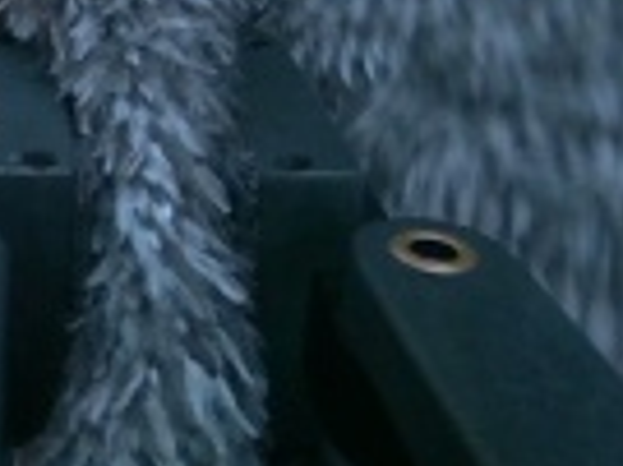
From the camera's viewpoint, the farther of the spot at pixel (85, 449) and the spot at pixel (505, 99) is the spot at pixel (505, 99).
Measured from the camera, the spot at pixel (205, 371) is 80 mm away.
Measured in 3D, the distance from the spot at pixel (108, 440) to the spot at pixel (205, 371) is 9 mm.
In terms of distance to the camera, between the spot at pixel (108, 440) and the spot at pixel (565, 34) the larger belongs to the spot at pixel (565, 34).
